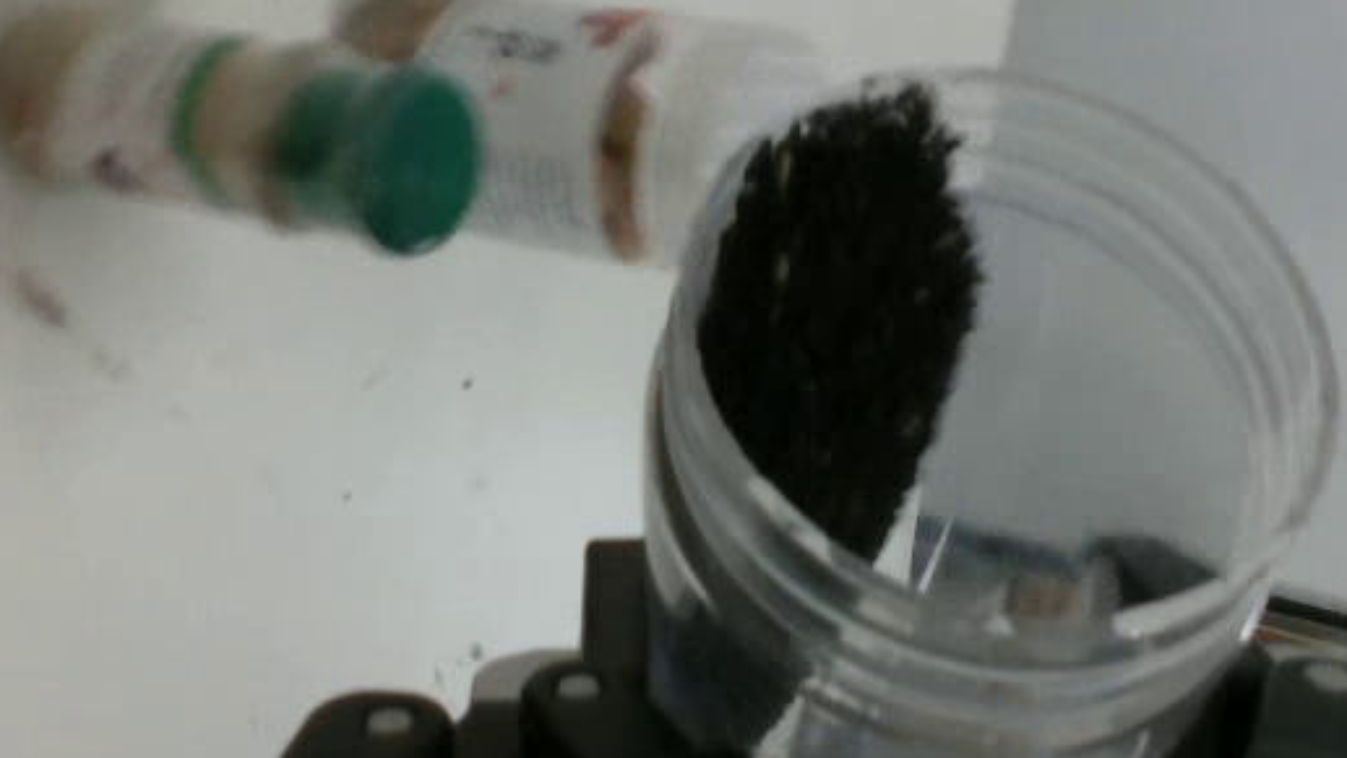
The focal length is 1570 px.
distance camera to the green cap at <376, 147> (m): 0.287
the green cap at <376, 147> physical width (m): 0.039
